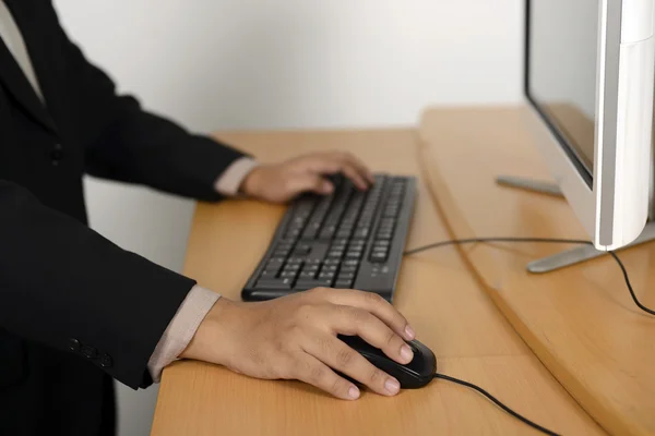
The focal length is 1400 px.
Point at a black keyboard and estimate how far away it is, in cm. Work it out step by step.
Position in the image: (337, 240)
Edge pixels: (241, 292), (414, 196)
Apparent size = √((414 - 241)² + (292 - 196)²) = 198 px
Physical size ≈ 20.9 cm
Depth = focal length × physical size / apparent size = 1400 × 20.9 / 198 = 147.8 cm
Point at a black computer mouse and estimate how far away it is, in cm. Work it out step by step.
Position in the image: (395, 368)
Edge pixels: (338, 337), (433, 374)
Apparent size = √((433 - 338)² + (374 - 337)²) = 102 px
Physical size ≈ 8.5 cm
Depth = focal length × physical size / apparent size = 1400 × 8.5 / 102 = 116.7 cm
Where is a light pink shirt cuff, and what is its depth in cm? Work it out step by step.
Position in the image: (181, 329)
Edge pixels: (151, 376), (207, 290)
Apparent size = √((207 - 151)² + (376 - 290)²) = 103 px
Physical size ≈ 9.1 cm
Depth = focal length × physical size / apparent size = 1400 × 9.1 / 103 = 123.7 cm
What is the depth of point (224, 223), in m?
1.629
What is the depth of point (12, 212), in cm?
126.6
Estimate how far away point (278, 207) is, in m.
1.685
